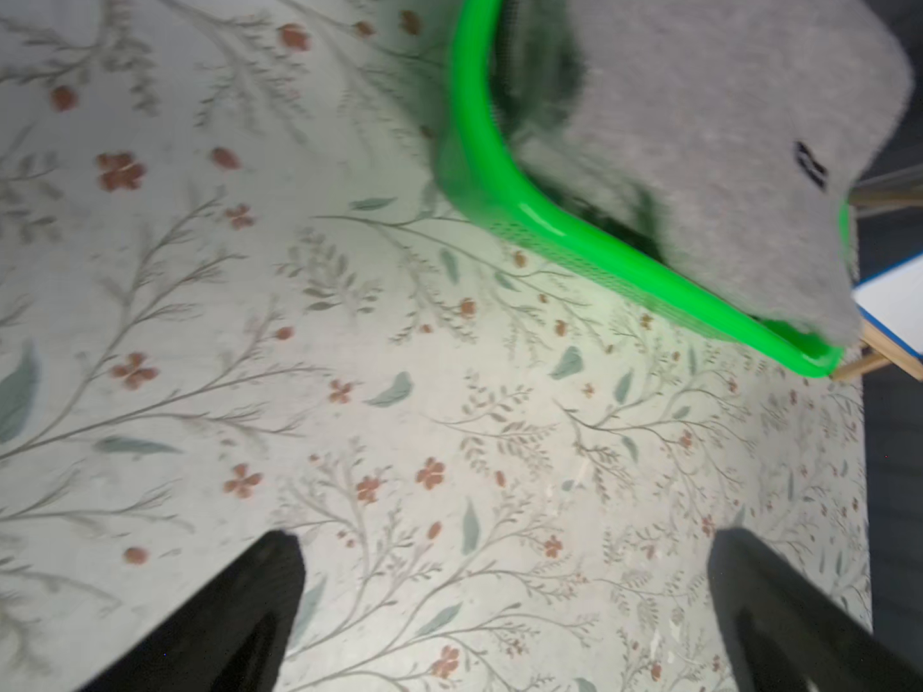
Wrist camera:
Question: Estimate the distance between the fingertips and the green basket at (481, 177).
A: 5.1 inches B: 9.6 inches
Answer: A

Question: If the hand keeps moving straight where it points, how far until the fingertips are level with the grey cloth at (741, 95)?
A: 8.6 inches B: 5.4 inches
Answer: A

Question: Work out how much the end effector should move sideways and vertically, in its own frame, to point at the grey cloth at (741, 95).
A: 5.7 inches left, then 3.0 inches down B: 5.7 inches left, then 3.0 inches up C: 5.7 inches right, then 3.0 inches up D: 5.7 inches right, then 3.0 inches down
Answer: C

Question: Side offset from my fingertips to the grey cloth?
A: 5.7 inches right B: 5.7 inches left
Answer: A

